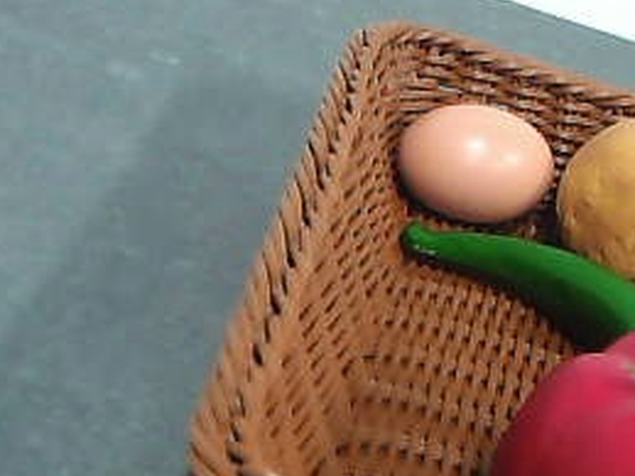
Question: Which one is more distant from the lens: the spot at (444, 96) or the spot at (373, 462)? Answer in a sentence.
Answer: Given the spot at (444, 96) and the spot at (373, 462), the farther one from the lens is the spot at (444, 96).

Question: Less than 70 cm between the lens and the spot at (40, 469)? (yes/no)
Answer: yes

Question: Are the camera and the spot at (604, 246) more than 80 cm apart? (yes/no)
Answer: no

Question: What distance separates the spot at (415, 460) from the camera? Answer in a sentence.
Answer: Looking through the camera, the spot at (415, 460) is about 29.9 cm away.

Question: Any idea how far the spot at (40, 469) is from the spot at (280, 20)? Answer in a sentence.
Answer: The spot at (40, 469) and the spot at (280, 20) are 34.4 cm apart.

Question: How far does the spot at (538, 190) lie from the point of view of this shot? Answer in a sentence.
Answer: The range from the camera to the spot at (538, 190) is 40.7 cm.

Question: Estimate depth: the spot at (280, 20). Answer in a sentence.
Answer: By my estimate, the spot at (280, 20) is 57.2 cm from the camera.

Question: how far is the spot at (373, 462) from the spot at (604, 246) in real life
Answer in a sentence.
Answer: The spot at (373, 462) lies at a distance from the spot at (604, 246) of about 13.3 cm.

